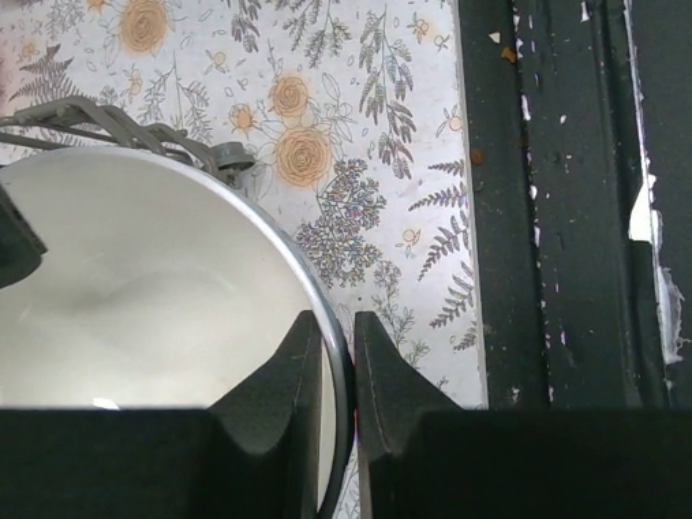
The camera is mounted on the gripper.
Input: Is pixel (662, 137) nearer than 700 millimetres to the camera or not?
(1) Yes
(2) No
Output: 1
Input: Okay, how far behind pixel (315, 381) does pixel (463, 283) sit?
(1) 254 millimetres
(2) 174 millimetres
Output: 1
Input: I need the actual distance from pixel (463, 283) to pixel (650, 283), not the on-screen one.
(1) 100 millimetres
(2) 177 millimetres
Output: 1
